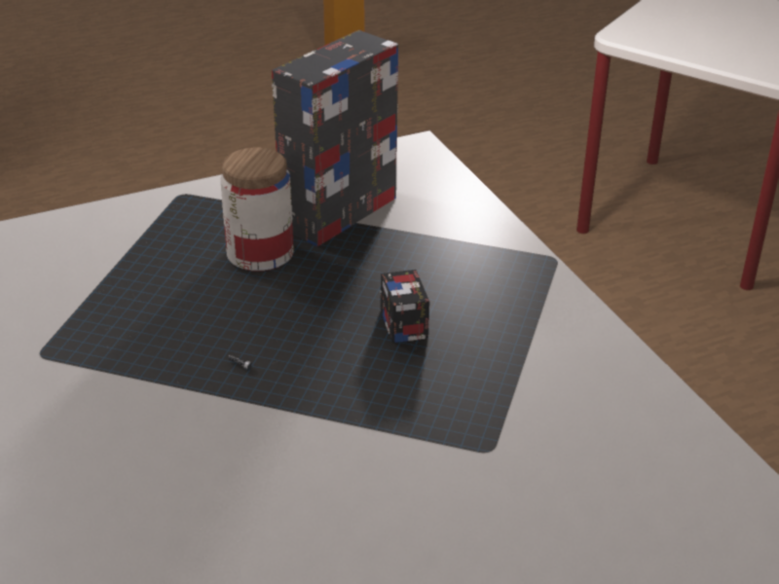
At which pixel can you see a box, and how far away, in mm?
(404,306), 1248 mm

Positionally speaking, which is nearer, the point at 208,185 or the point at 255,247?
the point at 255,247

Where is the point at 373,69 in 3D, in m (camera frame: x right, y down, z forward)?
(-0.019, -0.261, 1.376)

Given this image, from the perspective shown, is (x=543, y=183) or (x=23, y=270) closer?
(x=23, y=270)

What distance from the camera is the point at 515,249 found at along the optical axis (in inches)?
56.13

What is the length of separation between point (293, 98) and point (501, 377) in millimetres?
396

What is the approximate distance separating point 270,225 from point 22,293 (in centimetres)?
29.4

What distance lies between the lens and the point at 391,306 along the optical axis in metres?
1.25

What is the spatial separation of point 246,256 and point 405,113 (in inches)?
70.21

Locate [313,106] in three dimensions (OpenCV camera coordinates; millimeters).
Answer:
(-86, -208, 1316)

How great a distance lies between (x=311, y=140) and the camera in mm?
1344

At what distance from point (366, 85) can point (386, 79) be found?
0.04m

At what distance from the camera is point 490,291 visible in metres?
1.35

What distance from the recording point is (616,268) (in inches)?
98.71

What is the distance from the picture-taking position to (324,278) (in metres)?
1.37

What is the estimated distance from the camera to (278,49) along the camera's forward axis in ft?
11.18

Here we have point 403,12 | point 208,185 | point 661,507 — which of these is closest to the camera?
point 661,507

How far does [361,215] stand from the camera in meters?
1.47
